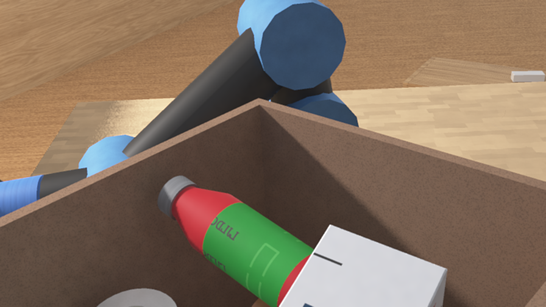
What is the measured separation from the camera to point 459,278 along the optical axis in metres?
0.507

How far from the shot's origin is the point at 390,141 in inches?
19.99

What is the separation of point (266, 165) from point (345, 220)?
0.088 metres

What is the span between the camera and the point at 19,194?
63.1cm

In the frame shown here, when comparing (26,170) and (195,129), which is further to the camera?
(26,170)

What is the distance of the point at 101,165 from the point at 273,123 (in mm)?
170

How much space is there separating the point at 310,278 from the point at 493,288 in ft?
0.714

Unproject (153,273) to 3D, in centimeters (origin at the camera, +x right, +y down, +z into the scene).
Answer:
(-9.3, 9.4, 53.9)

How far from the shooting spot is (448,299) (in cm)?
52.2

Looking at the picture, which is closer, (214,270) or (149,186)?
(149,186)

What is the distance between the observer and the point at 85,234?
1.562 feet

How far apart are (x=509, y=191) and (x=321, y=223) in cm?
17.7

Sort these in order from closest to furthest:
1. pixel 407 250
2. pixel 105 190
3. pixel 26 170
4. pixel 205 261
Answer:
pixel 105 190 → pixel 407 250 → pixel 205 261 → pixel 26 170

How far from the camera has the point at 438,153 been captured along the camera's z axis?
487mm

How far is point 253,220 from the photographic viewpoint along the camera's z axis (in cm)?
44.9

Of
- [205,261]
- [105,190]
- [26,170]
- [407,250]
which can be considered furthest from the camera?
[26,170]

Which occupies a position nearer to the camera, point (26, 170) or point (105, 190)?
point (105, 190)

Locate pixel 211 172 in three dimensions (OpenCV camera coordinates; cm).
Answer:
(-5.0, 1.6, 55.8)

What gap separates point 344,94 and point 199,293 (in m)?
0.658

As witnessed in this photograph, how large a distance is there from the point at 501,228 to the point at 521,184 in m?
0.039

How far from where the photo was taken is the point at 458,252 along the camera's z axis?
1.637ft

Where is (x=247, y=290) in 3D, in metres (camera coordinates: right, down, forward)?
(-0.024, 0.127, 0.639)

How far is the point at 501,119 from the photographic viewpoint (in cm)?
106.0
